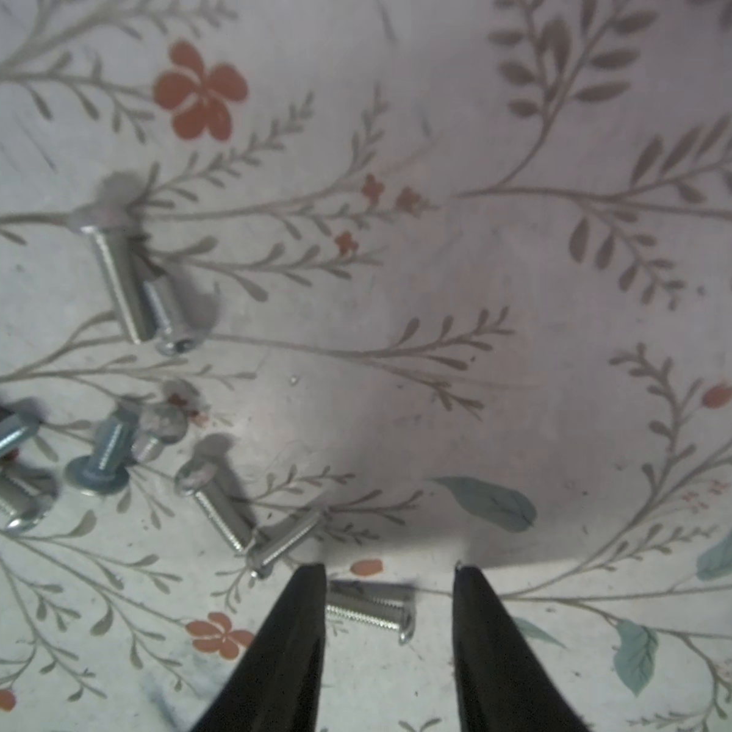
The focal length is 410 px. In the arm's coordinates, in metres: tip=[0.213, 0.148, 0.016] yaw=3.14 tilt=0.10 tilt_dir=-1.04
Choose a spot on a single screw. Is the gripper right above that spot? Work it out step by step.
Single screw: at (369, 610)
Where the gripper would land: (390, 559)
Error right in the image ≈ -0.006 m
Error up in the image ≈ -0.016 m
Image right, in the arm's axes = (cos(yaw), sin(yaw)) = (cos(3.14), sin(3.14)) = (-1.000, 0.002)
Image up, in the arm's axes = (-sin(yaw), cos(yaw)) = (-0.002, -1.000)
Move = error right × image right + error up × image up = -0.006 × (-1.000, 0.002) + (-0.016) × (-0.002, -1.000) = (0.006, 0.016) m
New position = tip + move = (0.213, 0.148) + (0.006, 0.016) = (0.219, 0.164) m
Length of the move = √(0.006² + 0.016²) = 0.017 m
Lined up (within 0.02 m)? 0.017 < 0.02, so yes
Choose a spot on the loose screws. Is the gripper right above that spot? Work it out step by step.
Loose screws: at (105, 455)
Where the gripper would land: (390, 559)
Error right in the image ≈ -0.060 m
Error up in the image ≈ 0.032 m
Image right, in the arm's axes = (cos(yaw), sin(yaw)) = (cos(3.14), sin(3.14)) = (-1.000, 0.002)
Image up, in the arm's axes = (-sin(yaw), cos(yaw)) = (-0.002, -1.000)
Move = error right × image right + error up × image up = -0.060 × (-1.000, 0.002) + 0.032 × (-0.002, -1.000) = (0.060, -0.032) m
New position = tip + move = (0.213, 0.148) + (0.060, -0.032) = (0.273, 0.116) m
Length of the move = √(0.060² + (-0.032)²) = 0.068 m
Lined up (within 0.02 m)? 0.068 ≥ 0.02, so no
